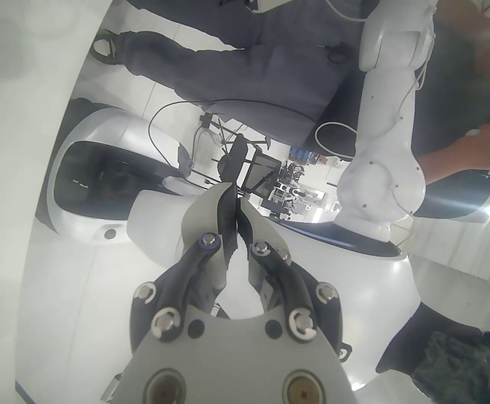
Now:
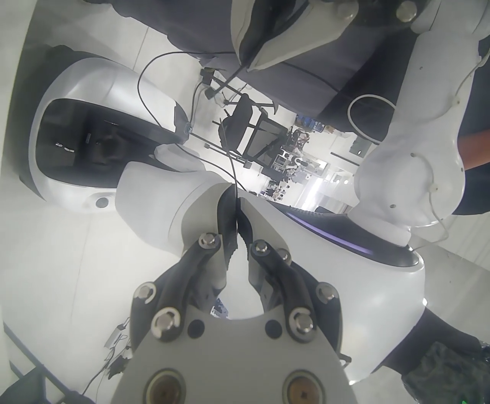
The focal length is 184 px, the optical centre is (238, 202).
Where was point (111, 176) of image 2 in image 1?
[120, 209]
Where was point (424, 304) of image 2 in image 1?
[419, 298]
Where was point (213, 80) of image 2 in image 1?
[211, 124]
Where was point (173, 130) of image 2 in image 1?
[177, 166]
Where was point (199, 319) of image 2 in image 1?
on the gripper
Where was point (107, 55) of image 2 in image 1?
[120, 106]
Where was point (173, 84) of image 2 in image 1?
[176, 129]
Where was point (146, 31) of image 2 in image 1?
[153, 87]
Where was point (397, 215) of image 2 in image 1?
[371, 213]
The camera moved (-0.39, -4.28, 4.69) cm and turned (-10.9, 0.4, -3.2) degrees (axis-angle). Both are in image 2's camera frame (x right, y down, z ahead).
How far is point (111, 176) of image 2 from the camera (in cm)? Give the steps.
In image 1: (120, 209)
Lens distortion: small
Without the rotation = (120, 209) rotated by (10.9, -0.4, 3.2) degrees = (117, 167)
Disparity in y = 167 - 176 = -9 px, too small to triangulate
Estimated depth ≈ 78.3 cm
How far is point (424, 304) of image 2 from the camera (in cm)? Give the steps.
In image 1: (419, 298)
Lens distortion: too large to triangulate
Estimated depth ≈ 26.4 cm
